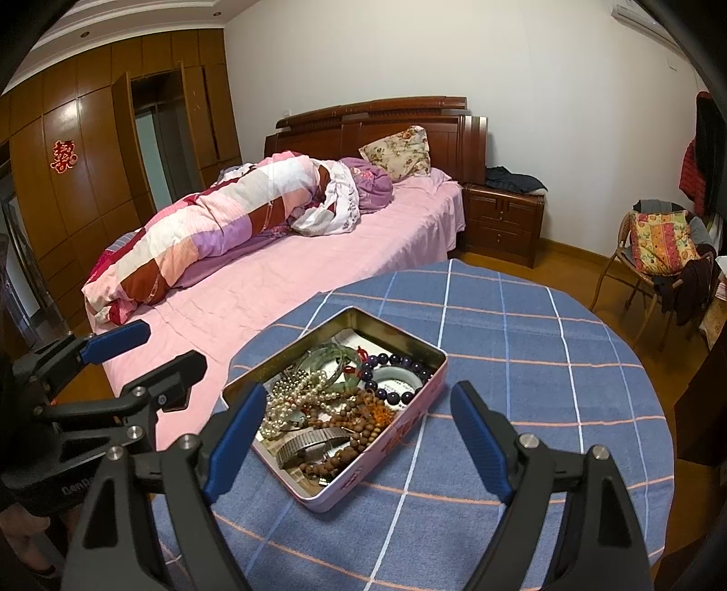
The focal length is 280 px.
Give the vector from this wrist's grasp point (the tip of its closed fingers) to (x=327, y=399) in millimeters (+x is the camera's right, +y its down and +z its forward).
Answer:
(-29, 54, 147)

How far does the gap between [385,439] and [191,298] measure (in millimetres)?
809

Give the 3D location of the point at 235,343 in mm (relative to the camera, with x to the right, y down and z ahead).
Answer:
(-274, 75, 599)

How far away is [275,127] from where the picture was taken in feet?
7.64

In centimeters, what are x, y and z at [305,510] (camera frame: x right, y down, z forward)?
(-4.3, 17.3, 19.5)

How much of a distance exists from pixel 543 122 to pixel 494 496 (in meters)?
2.11

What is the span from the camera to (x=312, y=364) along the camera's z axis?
0.32 metres

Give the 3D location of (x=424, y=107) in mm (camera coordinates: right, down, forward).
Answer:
(484, -1401, 1499)

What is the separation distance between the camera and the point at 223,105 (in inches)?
89.49

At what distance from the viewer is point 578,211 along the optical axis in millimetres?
1422

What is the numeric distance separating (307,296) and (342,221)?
17.86 inches

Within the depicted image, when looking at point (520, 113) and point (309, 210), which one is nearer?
point (309, 210)

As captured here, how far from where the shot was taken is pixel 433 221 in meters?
1.19

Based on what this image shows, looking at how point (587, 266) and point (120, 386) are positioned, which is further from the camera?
point (587, 266)

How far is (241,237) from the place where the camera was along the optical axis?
3.075ft

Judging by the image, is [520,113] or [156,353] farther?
[520,113]

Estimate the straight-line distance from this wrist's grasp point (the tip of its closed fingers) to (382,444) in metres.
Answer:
0.12

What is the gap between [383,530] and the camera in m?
0.18

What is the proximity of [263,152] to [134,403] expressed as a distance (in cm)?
320.6

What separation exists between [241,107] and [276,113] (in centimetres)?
58.3

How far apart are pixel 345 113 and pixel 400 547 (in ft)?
7.91

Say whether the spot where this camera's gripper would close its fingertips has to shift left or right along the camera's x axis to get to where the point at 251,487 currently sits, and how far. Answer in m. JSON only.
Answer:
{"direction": "left", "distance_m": 0.096}

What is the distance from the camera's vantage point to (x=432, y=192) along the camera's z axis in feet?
4.69

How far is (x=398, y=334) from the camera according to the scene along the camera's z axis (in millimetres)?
317

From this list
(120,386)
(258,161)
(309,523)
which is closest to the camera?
(309,523)

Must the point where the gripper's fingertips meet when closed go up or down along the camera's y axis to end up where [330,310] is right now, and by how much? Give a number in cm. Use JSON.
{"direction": "up", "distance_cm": 3.7}

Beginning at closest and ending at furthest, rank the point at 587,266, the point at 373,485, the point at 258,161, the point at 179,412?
the point at 373,485 → the point at 179,412 → the point at 587,266 → the point at 258,161
